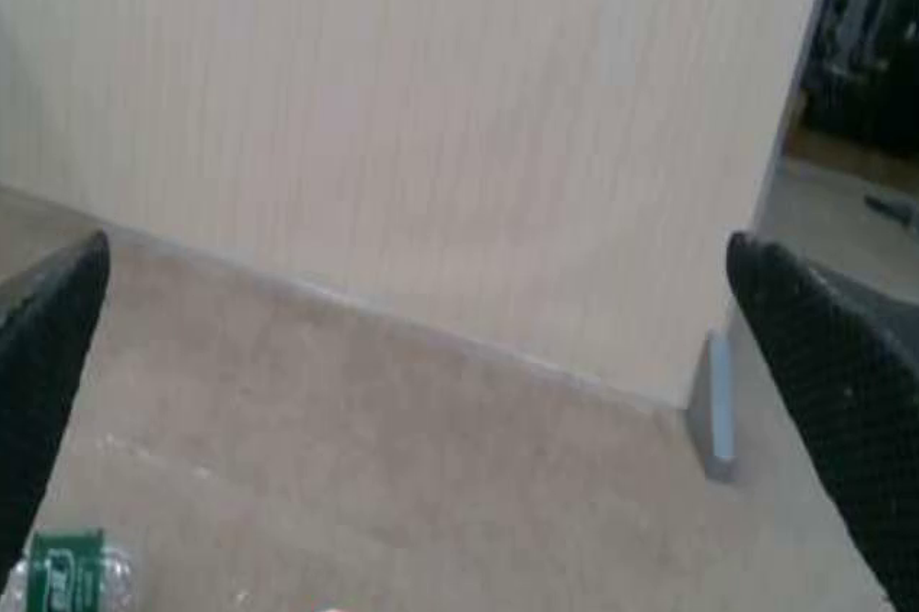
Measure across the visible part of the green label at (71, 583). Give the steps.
Actual span ≈ 5.3 cm
Endpoints: (28, 582), (101, 585)
Apparent span = √((101 - 28)² + (585 - 582)²) = 73 px
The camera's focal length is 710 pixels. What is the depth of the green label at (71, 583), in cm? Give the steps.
Depth = focal length · actual span / apparent span = 710 · 5.3 / 73 = 51.5 cm
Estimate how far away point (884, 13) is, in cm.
463.9
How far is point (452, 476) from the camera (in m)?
0.852
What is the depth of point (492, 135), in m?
1.062
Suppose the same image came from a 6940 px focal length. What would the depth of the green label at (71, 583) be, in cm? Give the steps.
Depth = focal length · actual span / apparent span = 6940 · 5.3 / 73 = 503.9 cm
